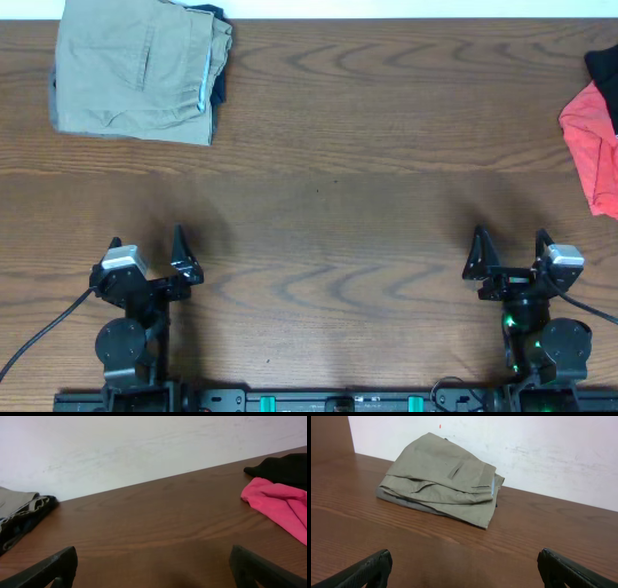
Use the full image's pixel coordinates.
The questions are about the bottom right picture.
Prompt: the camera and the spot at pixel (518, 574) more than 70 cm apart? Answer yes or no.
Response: No.

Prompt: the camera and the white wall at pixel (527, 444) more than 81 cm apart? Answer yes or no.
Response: No.

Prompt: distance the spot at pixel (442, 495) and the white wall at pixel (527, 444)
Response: 34.9 cm.

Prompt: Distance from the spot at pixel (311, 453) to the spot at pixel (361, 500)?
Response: 28.3 cm.

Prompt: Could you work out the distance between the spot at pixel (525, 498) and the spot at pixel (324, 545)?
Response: 55.0 cm.

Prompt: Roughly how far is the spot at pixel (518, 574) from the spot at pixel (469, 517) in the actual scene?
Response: 15.5 cm.

